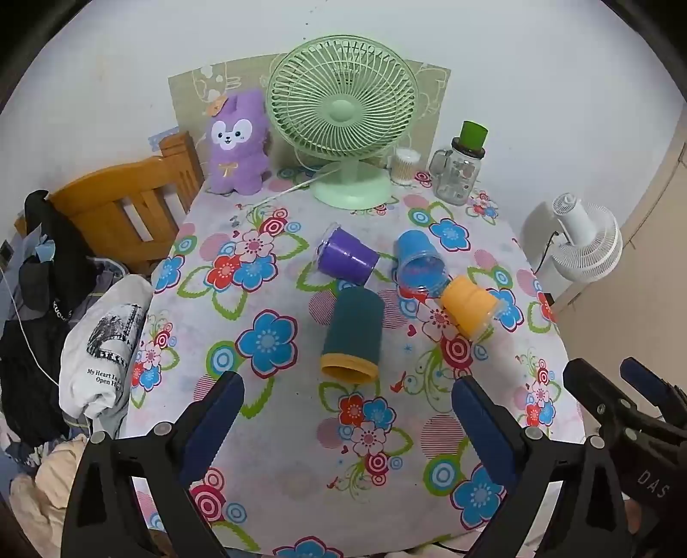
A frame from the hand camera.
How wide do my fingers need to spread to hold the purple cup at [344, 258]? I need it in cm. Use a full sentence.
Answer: The real-world width of the purple cup at [344, 258] is close to 7.8 centimeters.
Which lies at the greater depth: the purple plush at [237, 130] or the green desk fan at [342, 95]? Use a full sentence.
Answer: Of the purple plush at [237, 130] and the green desk fan at [342, 95], the more remote from the camera is the purple plush.
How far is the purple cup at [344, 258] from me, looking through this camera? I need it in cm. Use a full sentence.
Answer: The range from the camera to the purple cup at [344, 258] is 35.4 centimeters.
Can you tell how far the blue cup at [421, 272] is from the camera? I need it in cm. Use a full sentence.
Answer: The blue cup at [421, 272] has a depth from the camera of 38.7 centimeters.
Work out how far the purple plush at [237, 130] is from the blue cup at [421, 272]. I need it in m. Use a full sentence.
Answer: The distance from the purple plush at [237, 130] to the blue cup at [421, 272] is 0.435 meters.
